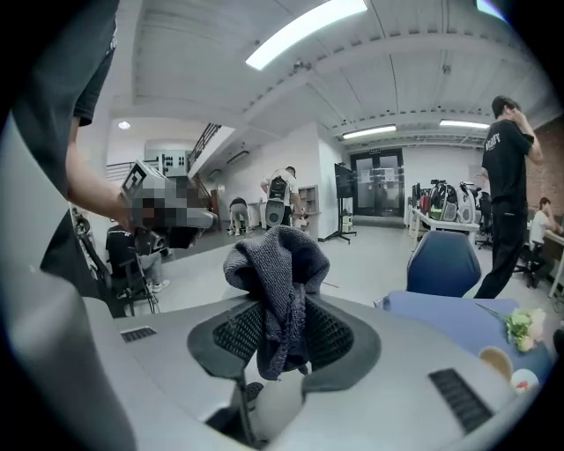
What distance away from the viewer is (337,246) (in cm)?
280.8

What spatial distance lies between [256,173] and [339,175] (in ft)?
8.716

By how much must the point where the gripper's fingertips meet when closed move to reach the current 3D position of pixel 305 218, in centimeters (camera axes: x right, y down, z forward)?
(44.2, -26.5, 276.1)

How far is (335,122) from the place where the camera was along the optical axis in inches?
108.31

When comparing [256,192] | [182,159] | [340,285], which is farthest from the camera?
[182,159]

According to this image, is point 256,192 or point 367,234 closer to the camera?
point 367,234

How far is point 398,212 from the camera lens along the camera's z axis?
3819 mm

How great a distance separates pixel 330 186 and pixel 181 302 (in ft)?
11.930

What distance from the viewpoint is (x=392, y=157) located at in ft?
11.799

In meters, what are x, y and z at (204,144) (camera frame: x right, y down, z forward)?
(-3.146, -3.216, 4.218)

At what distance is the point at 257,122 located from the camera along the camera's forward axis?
8.459 feet

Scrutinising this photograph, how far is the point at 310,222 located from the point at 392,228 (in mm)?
2991

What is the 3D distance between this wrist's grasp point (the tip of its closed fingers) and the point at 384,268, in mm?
2224

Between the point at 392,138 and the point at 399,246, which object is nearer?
the point at 399,246

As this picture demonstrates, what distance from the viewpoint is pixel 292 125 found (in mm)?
2863

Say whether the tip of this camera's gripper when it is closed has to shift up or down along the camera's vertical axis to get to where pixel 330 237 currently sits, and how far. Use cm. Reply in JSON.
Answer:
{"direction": "down", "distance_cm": 20.0}

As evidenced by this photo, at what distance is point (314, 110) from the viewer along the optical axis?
89.68 inches

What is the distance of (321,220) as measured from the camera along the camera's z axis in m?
3.054

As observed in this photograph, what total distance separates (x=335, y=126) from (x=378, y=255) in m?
3.315

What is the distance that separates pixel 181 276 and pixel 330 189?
3.644 meters

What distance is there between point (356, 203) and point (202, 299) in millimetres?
5494

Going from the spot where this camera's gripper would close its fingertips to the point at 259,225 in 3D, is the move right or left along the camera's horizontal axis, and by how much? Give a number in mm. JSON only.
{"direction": "left", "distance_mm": 813}

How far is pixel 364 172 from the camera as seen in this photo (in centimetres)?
440.8

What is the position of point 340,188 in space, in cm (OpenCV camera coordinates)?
(124.1, -89.4, 281.0)

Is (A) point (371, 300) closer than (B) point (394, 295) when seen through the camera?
No

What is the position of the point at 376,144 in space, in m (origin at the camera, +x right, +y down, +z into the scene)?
(3.006, -2.761, 3.462)

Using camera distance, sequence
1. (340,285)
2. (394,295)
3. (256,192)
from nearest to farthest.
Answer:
(394,295) < (340,285) < (256,192)
